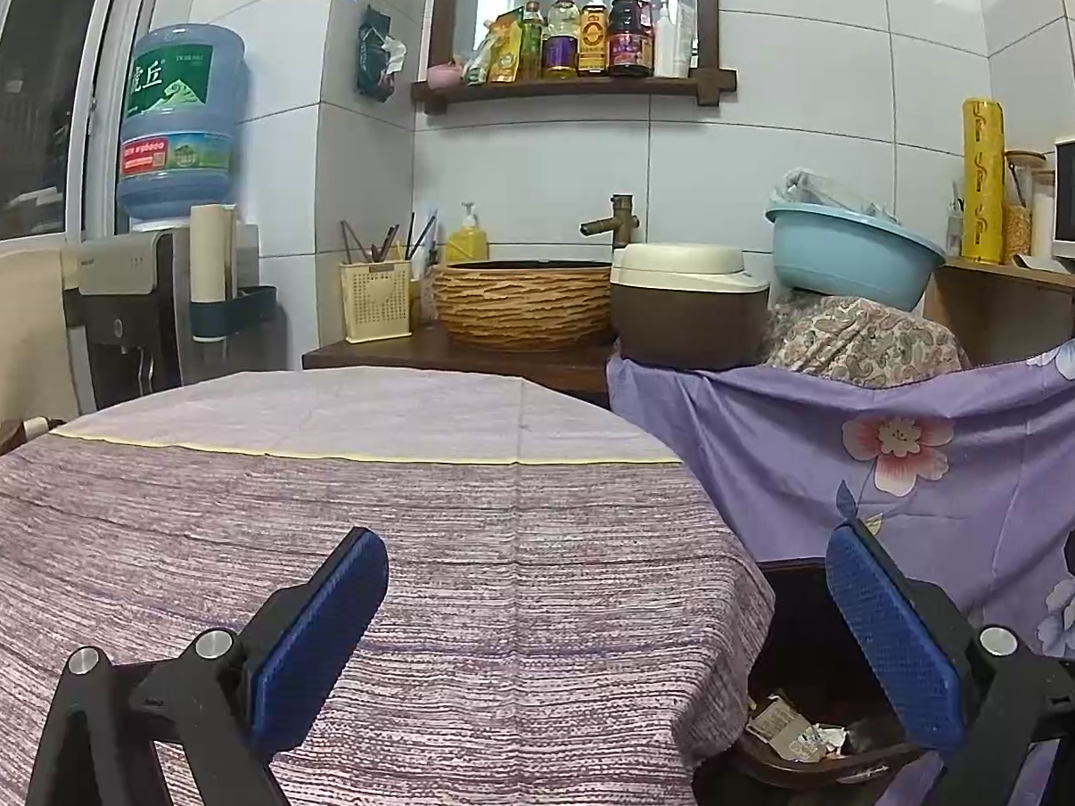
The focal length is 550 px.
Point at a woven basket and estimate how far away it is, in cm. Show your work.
Pixel: (488, 303)
Edge pixels: (521, 261), (521, 348)
Apparent span = 348 − 261 = 87 px
Physical span ≈ 14.2 cm
Depth = focal length × physical span / apparent span = 550 × 14.2 / 87 = 89.8 cm
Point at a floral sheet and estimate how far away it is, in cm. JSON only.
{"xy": [969, 472], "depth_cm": 58.5}
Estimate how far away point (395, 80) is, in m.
1.012
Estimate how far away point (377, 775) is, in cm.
16.5
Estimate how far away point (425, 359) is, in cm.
88.3
